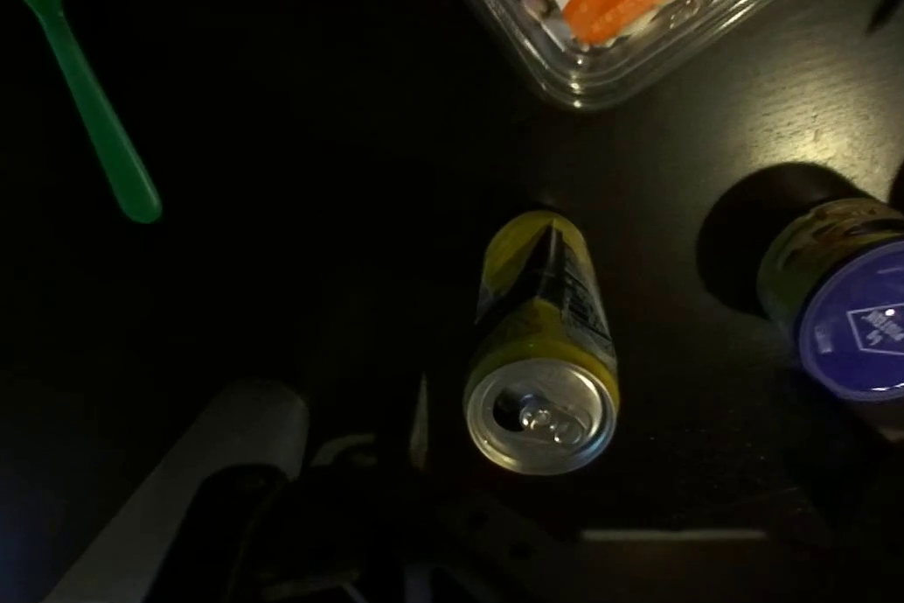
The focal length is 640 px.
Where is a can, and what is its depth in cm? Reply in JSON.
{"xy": [543, 386], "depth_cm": 22.8}
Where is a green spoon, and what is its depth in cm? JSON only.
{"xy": [131, 185], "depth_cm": 33.3}
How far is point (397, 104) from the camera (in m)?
0.316
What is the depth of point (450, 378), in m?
0.395
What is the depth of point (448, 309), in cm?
37.1
